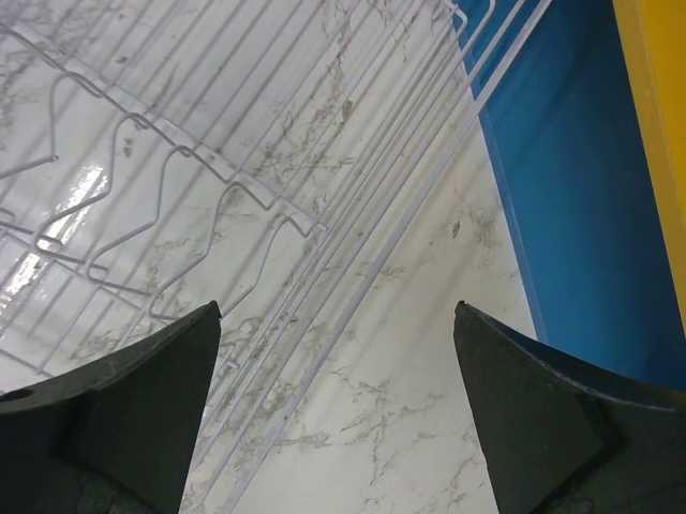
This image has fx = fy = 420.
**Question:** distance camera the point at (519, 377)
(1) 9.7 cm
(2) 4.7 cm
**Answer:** 1

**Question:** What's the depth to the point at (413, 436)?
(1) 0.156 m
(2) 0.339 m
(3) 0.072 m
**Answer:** 2

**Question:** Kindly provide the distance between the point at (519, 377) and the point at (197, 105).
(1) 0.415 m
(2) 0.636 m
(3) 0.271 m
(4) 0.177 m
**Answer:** 3

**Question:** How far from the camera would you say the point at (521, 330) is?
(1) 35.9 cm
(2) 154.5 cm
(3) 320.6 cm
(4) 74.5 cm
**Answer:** 1

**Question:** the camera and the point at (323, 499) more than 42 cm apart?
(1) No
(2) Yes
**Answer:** 1

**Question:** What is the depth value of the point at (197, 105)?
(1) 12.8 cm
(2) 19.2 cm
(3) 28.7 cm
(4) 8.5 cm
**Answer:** 3

